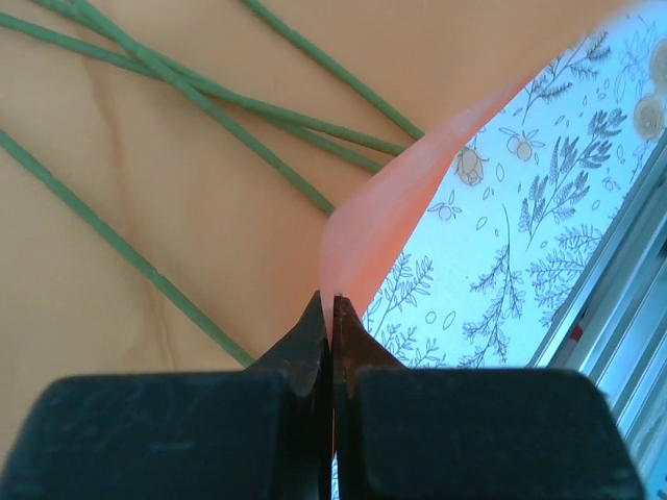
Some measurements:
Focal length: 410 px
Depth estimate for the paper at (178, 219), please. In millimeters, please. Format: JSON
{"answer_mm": 176}

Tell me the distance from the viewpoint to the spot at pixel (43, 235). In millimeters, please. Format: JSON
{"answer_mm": 161}

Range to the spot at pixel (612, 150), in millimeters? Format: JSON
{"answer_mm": 252}

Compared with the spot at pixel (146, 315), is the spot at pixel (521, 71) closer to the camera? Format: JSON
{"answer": false}

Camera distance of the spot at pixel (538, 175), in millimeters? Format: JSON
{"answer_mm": 235}

